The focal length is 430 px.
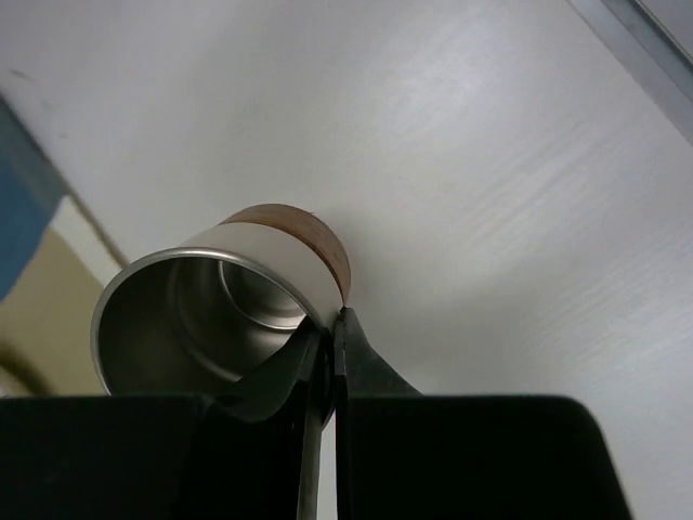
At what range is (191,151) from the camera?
0.257 metres

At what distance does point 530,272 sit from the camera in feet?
0.690

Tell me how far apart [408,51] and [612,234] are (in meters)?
0.129

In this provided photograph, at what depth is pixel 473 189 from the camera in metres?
0.210

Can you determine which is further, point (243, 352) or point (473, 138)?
point (473, 138)

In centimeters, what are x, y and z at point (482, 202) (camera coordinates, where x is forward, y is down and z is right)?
(21.0, -3.0, 6.6)

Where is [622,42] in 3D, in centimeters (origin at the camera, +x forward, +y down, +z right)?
(17.8, -9.3, 11.5)

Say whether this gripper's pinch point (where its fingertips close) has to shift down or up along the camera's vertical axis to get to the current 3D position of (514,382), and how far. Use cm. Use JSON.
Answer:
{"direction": "down", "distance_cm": 4.4}

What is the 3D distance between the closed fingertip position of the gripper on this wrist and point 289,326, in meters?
0.043

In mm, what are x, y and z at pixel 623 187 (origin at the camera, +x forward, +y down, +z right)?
(189, -34, 123)

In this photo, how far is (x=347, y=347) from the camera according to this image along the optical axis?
0.104 meters

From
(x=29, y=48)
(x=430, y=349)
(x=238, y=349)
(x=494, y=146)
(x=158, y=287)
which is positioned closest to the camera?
(x=158, y=287)

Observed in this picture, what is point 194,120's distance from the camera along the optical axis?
0.252 m

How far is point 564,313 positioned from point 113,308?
0.196m

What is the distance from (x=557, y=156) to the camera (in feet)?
0.641

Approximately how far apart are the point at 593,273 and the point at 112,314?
0.203m

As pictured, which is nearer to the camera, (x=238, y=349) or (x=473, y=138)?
(x=238, y=349)

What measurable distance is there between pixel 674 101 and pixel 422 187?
11.1 cm

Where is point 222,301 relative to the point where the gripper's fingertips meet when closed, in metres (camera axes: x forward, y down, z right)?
(0.032, -0.003, -0.048)

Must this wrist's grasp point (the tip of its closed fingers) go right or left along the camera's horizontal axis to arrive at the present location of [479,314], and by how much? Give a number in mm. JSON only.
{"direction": "right", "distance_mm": 73}

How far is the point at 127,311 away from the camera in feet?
0.464

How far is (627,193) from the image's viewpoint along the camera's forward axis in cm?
18.9

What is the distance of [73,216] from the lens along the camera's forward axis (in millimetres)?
298

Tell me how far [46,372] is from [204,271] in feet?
0.883

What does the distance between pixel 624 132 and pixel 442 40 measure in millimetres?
91

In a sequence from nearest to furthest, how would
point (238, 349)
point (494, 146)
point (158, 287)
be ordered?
point (158, 287), point (238, 349), point (494, 146)

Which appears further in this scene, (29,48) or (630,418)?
(29,48)
